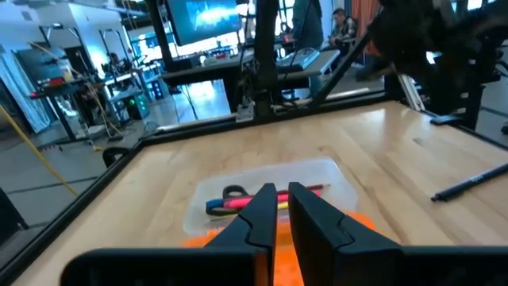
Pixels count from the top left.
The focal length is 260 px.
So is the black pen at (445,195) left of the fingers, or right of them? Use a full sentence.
From the hand's current position, the black pen at (445,195) is to the right.
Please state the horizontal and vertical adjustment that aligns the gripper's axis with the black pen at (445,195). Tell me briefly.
It's 232 millimetres right and 116 millimetres down.
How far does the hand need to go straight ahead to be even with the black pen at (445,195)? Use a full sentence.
The fingertips would draw even with the black pen at (445,195) after a forward move of 188 millimetres.
